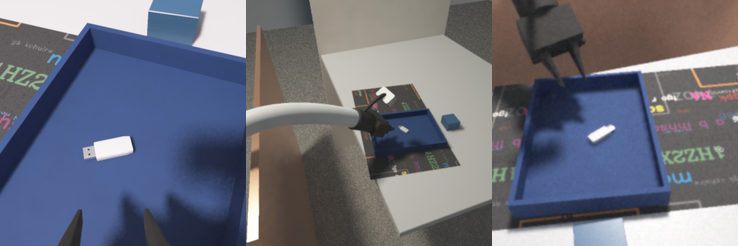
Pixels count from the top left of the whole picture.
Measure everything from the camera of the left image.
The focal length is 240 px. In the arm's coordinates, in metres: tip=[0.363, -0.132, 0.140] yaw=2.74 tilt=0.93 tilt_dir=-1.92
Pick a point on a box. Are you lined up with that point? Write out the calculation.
Box: at (174, 15)
Spot straight below the gripper: (119, 230)
Gap right in the picture: about 0.072 m
Gap up in the picture: about 0.234 m
Picture right, in the arm's axes = (cos(yaw), sin(yaw)) = (cos(2.74), sin(2.74)) = (-0.920, 0.391)
Picture up, in the arm's axes = (-sin(yaw), cos(yaw)) = (-0.391, -0.920)
Move = gap right * picture right + gap up * picture up = 0.072 * (-0.920, 0.391) + 0.234 * (-0.391, -0.920) = (-0.158, -0.187) m
Target = tip + move = (0.363, -0.132) + (-0.158, -0.187) = (0.205, -0.319) m
Length of the move = sqrt((-0.158)^2 + (-0.187)^2) = 0.245 m
Lined up (within 0.02 m)? 0.245 >= 0.02, so no
